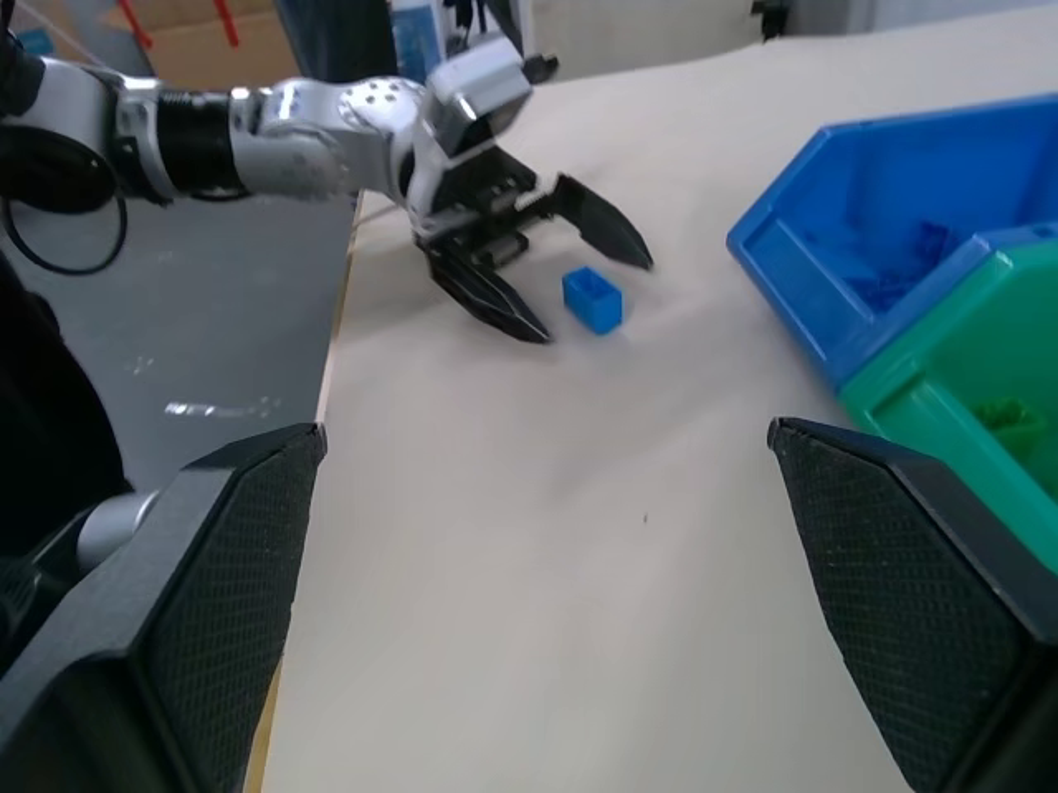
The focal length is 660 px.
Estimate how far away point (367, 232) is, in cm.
47.4
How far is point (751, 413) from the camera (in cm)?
28.1
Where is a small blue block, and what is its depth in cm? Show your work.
Location: (592, 298)
Edges: (564, 276), (620, 322)
Size in pixels = √((620 − 564)² + (322 − 276)²) = 72 px
True size ≈ 3.7 cm
Depth = focal length × true size ÷ size in pixels = 660 × 3.7 ÷ 72 = 33.9 cm
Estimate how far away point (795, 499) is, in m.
0.098
